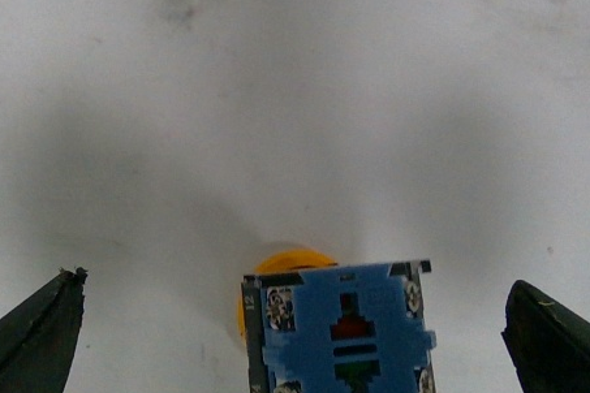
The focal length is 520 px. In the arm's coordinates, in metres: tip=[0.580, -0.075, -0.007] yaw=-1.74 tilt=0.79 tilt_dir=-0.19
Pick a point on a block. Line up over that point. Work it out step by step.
Block: pixel (349, 352)
Going straight down, the gripper lands at: (286, 275)
Gap right in the picture ≈ 0.011 m
Gap up in the picture ≈ -0.014 m
Picture right, in the arm's axes = (cos(yaw), sin(yaw)) = (cos(-1.74), sin(-1.74)) = (-0.168, -0.986)
Picture up, in the arm's axes = (-sin(yaw), cos(yaw)) = (0.986, -0.168)
Move = gap right × picture right + gap up × picture up = 0.011 × (-0.168, -0.986) + (-0.014) × (0.986, -0.168) = (-0.016, -0.008) m
Goal = tip + move = (0.580, -0.075) + (-0.016, -0.008) = (0.564, -0.083) m
Distance to move = √((-0.016)² + (-0.008)²) = 0.018 m
Lined up before moving (within 0.02 m)? 0.018 < 0.02, so yes
